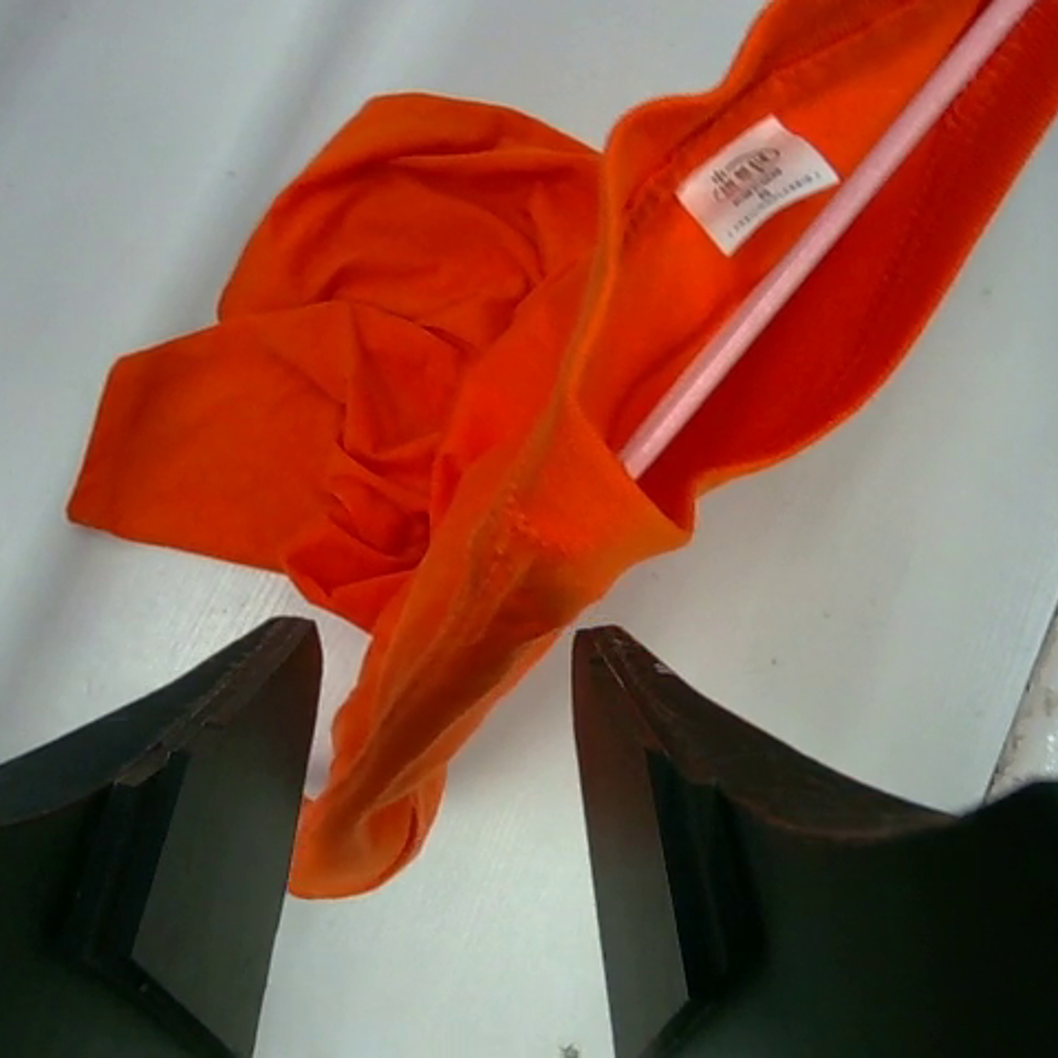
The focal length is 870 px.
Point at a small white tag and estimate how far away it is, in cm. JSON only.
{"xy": [770, 166], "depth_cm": 16.9}
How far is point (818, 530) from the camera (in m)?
0.438
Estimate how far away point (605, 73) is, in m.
0.461
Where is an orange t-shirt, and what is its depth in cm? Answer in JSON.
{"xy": [466, 303], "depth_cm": 42.7}
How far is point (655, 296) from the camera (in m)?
0.174
